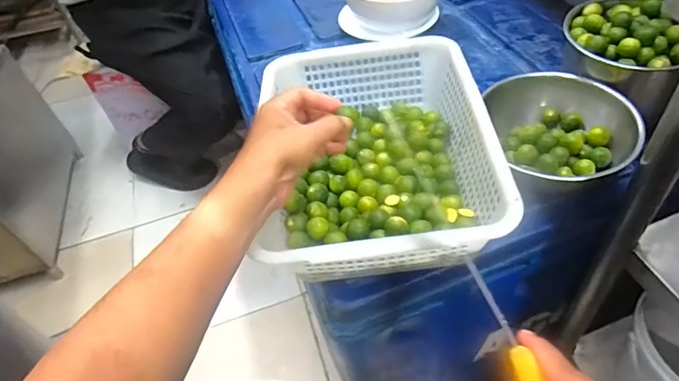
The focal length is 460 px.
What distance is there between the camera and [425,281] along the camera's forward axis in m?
0.505

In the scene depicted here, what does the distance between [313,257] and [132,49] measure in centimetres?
95.5

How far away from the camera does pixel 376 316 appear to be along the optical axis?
20.20 inches

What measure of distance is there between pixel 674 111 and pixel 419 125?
0.984 ft

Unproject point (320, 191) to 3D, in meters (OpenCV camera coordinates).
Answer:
(-0.021, 0.001, 0.544)

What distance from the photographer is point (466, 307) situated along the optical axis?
0.567 meters

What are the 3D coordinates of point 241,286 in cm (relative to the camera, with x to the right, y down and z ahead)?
(-23.6, 23.5, 114.0)

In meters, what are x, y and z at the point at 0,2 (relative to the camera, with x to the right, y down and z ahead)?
(-1.360, -0.757, 1.939)

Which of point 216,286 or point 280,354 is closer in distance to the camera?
point 216,286

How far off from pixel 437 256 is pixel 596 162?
0.811 ft

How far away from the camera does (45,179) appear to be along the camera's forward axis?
1407mm

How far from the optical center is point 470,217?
0.502 metres

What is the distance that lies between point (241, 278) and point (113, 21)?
2.258ft

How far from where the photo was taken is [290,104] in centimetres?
43.8

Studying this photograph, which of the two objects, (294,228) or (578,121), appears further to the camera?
(578,121)

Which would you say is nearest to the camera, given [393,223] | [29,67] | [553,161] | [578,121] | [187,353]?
[187,353]

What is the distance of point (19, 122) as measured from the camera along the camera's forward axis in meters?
1.334

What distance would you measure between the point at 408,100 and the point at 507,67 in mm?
201

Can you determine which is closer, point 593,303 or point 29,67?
point 593,303

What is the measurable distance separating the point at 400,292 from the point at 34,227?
44.73 inches

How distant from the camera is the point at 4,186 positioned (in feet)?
4.078

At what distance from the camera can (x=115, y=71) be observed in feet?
4.167

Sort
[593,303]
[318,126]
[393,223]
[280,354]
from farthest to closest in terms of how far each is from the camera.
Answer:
[280,354] → [593,303] → [393,223] → [318,126]
